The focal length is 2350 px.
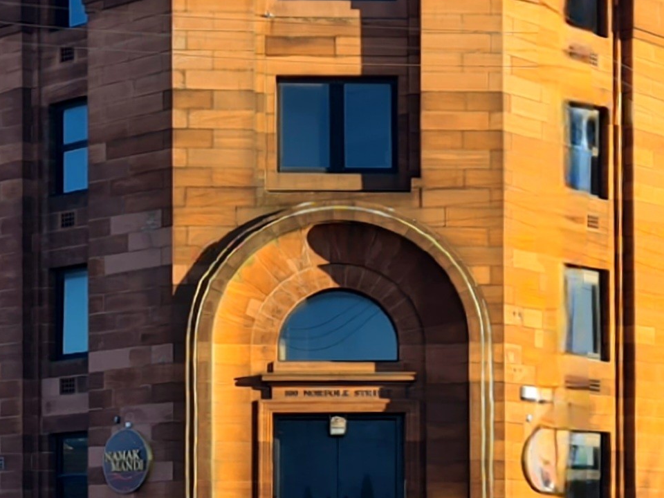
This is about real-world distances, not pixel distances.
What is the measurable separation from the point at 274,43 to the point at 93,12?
3.49 m

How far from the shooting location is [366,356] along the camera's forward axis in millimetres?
39227

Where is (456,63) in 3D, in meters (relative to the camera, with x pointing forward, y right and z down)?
(39.28, 2.09, -3.11)

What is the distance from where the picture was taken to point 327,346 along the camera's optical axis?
39.2 meters

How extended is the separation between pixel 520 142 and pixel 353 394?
515cm

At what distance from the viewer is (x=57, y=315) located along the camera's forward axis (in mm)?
41714

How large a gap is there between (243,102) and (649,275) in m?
8.71

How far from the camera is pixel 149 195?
3943 cm

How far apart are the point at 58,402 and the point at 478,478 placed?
301 inches

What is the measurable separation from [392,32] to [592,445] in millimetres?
8262

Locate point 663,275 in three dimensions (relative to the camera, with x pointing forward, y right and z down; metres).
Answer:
(43.45, 6.11, 0.49)

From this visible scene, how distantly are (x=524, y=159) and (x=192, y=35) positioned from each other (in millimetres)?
5988

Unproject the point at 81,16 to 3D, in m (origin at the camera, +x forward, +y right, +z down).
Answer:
(41.74, -4.45, -4.13)

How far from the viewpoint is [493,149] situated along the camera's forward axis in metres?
39.2

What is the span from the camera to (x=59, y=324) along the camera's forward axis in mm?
41690

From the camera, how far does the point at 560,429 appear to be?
1596 inches

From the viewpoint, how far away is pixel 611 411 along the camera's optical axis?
138 feet

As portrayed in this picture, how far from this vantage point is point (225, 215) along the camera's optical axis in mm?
39022
